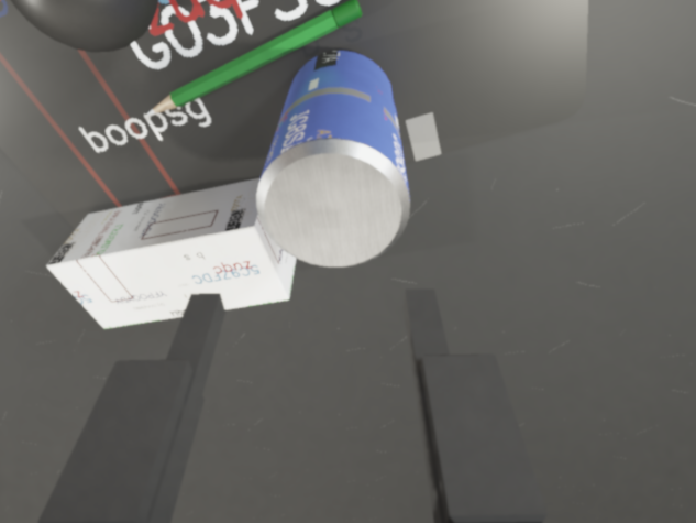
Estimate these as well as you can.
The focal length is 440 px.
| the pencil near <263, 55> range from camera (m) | 0.250 |
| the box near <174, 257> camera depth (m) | 0.283 |
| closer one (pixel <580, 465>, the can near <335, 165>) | can near <335, 165> |
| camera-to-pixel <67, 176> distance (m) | 0.316 |
